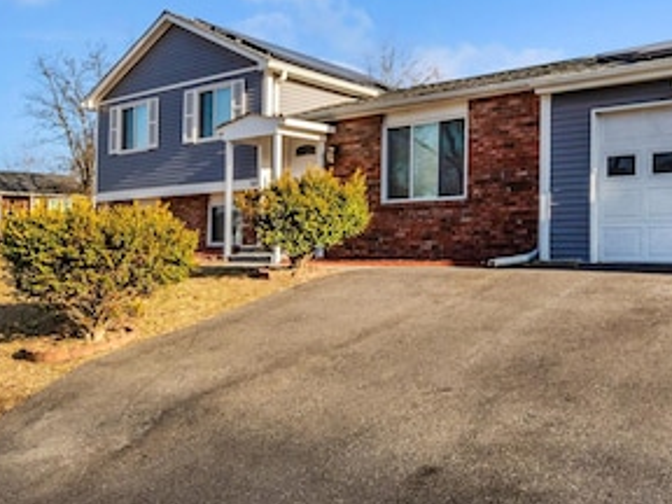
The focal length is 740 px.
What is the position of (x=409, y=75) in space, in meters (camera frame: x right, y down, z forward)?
(3.89, -9.36, 37.98)

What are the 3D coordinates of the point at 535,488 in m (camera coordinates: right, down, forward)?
(1.08, 1.26, 4.05)

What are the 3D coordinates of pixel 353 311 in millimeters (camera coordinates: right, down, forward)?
(218, 659, 8717)

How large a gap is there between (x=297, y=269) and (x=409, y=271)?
1.78 metres

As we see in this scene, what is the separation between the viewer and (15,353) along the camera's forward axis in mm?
8391

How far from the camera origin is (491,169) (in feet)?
42.1

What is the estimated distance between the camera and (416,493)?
165 inches

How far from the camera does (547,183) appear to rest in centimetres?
1211

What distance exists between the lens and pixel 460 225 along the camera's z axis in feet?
43.5

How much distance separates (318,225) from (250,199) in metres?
1.37

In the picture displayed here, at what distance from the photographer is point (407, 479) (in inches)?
172

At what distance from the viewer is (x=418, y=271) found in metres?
11.1

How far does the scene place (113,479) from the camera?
5.00 m

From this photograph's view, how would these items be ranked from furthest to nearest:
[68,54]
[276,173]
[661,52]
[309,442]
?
[68,54]
[276,173]
[661,52]
[309,442]

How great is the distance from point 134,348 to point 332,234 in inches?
164

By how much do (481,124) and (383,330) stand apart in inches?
254

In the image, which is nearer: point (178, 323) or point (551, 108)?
point (178, 323)

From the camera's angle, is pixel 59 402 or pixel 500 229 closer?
pixel 59 402

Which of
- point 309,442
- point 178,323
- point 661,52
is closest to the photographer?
point 309,442

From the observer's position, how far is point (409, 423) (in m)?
5.20

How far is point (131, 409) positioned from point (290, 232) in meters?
5.31

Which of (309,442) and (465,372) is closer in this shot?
(309,442)

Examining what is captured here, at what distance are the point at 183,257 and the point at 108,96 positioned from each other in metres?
15.0
